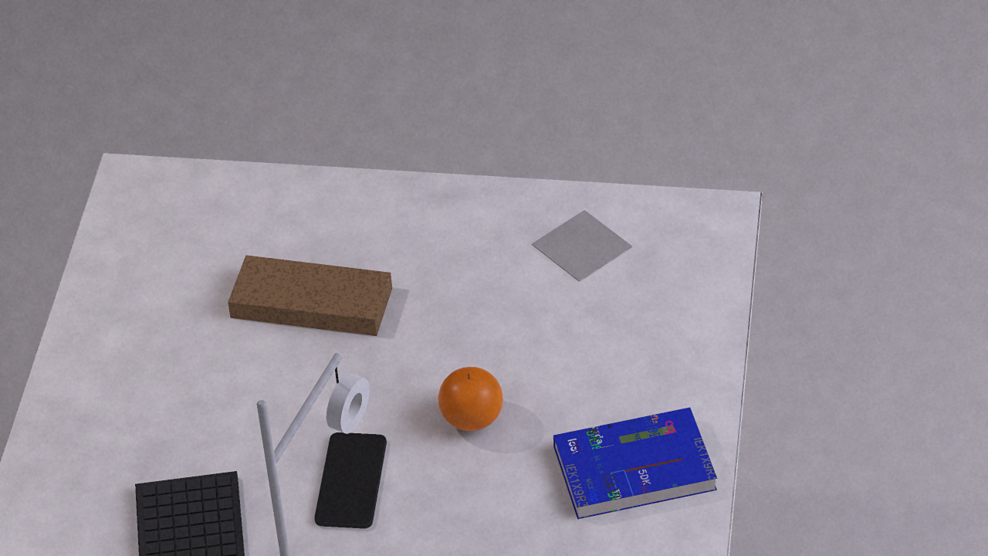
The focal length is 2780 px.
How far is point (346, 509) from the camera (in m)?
3.502
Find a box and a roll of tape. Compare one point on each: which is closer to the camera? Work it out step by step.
Box: pixel (310, 295), depth ≈ 373.5 cm
Roll of tape: pixel (347, 403), depth ≈ 316.1 cm
Compare the depths: 316.1 < 373.5
Answer: roll of tape
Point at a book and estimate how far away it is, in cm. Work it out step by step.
Position in the image: (634, 462)
Edges: (564, 477), (706, 447)
Span in pixels = √((706 − 564)² + (477 − 447)²) = 145 px
Real span ≈ 18.5 cm
Distance from the camera = focal length × real span / span in pixels = 2780 × 18.5 / 145 = 354.7 cm
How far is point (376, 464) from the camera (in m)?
3.552
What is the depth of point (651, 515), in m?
3.484
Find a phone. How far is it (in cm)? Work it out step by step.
Position in the image: (350, 480)
Edges: (323, 475), (378, 485)
Span in pixels = √((378 − 323)² + (485 − 475)²) = 56 px
Real span ≈ 7.3 cm
Distance from the camera = focal length × real span / span in pixels = 2780 × 7.3 / 56 = 362.4 cm
